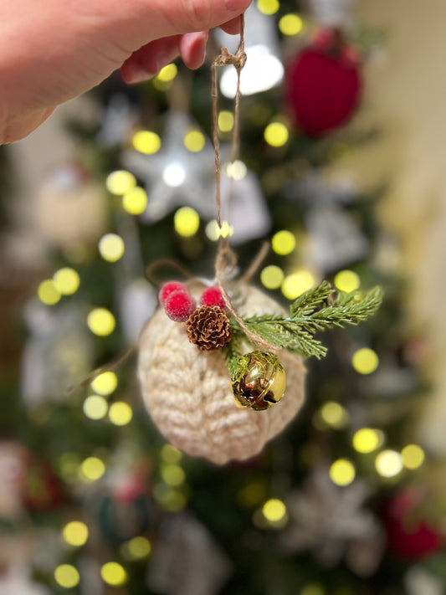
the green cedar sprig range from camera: 33.2 cm.
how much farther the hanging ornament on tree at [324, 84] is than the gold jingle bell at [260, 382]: 32.9 cm.
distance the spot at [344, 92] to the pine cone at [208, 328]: 40.0 cm.
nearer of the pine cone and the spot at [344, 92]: The pine cone.
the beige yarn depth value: 35.0 cm.
